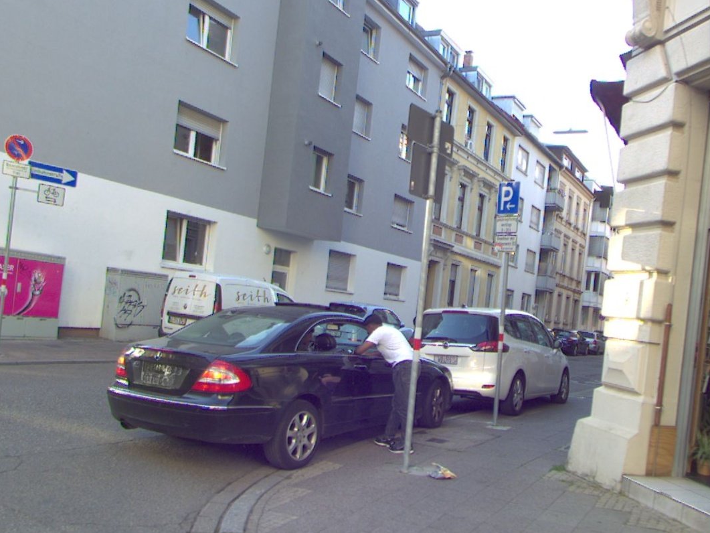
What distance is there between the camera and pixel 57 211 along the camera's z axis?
14.2 metres

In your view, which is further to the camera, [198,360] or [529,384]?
[529,384]

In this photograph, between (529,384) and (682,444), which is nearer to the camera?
(682,444)

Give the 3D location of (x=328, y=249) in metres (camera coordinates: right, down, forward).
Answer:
(-0.86, -0.53, 22.56)

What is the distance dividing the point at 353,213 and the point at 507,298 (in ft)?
60.2

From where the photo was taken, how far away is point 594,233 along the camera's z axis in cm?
5468

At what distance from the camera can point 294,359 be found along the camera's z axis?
6.02 meters

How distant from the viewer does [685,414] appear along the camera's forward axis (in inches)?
216

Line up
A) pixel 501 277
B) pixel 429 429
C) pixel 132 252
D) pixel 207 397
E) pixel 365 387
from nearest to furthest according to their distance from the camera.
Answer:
1. pixel 207 397
2. pixel 365 387
3. pixel 429 429
4. pixel 132 252
5. pixel 501 277

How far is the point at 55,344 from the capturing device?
531 inches

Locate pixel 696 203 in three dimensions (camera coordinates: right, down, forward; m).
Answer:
(2.94, -0.52, 5.56)

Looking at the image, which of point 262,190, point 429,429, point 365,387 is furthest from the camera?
point 262,190

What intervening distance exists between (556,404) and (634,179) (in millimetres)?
7189

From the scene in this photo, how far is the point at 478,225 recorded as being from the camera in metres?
34.7

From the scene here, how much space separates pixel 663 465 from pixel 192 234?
1720cm

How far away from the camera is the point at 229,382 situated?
5455mm

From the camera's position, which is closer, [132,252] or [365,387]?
[365,387]

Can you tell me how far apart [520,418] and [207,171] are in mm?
11118

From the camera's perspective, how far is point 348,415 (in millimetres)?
6621

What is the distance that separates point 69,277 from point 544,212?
34618 mm

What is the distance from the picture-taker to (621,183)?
242 inches

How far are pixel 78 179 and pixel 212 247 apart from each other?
6.35 m

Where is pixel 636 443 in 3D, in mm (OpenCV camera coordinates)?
(2393, 1445, 5379)
